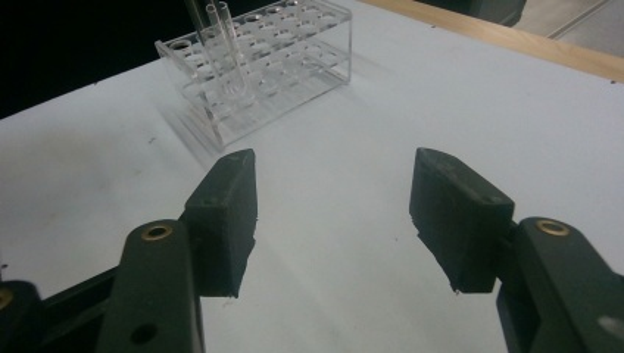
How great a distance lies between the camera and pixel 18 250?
0.225 m

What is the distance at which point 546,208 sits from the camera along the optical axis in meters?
0.216

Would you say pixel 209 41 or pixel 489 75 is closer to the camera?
pixel 209 41

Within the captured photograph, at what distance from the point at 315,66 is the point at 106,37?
33.3cm

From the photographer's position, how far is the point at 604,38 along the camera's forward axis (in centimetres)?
168.0

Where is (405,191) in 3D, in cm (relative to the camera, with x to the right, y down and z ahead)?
(6.9, 1.1, 23.5)

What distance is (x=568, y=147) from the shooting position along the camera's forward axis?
0.252 metres

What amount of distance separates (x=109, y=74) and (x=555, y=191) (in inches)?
21.42

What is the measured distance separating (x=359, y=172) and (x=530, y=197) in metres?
0.120

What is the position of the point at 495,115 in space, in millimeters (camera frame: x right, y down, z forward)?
(164, -54, 285)

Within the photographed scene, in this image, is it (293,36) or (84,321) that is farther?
(293,36)

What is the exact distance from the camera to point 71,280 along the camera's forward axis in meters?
0.207

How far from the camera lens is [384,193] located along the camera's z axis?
235mm

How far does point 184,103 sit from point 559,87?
373mm

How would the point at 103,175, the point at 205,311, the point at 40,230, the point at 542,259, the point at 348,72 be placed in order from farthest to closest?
the point at 348,72 → the point at 103,175 → the point at 40,230 → the point at 205,311 → the point at 542,259

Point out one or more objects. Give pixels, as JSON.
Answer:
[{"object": "clear rack", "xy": [253, 66]}]

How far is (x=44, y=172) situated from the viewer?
0.910ft

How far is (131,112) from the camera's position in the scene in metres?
0.330
